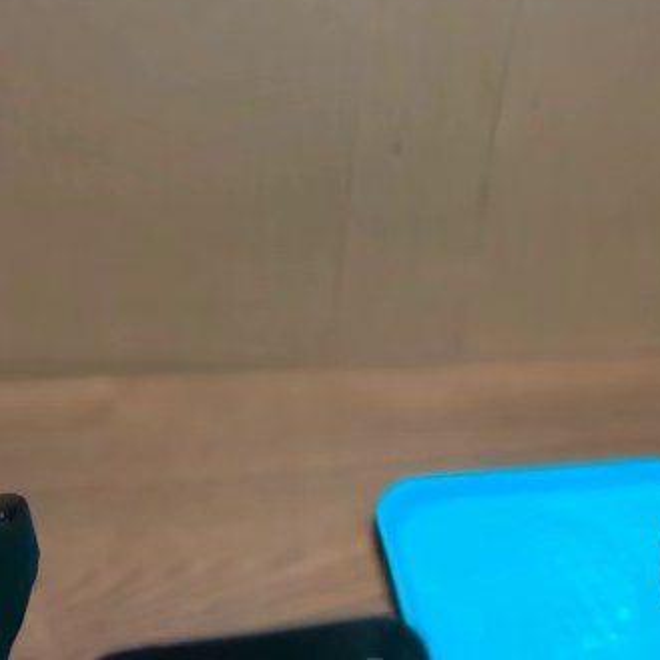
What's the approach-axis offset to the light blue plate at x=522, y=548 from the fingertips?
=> Moving straight along its axis, the tool tip reaches the level of the light blue plate at x=522, y=548 after 11.2 in.
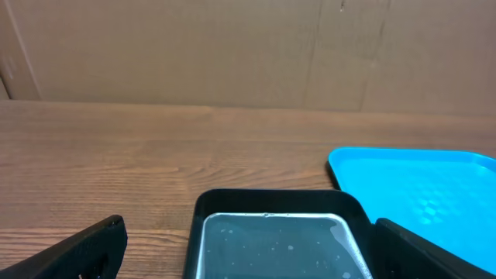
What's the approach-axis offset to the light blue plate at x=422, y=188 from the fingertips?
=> Moving straight along its axis, the tool tip reaches the level of the light blue plate at x=422, y=188 after 9.2 in.
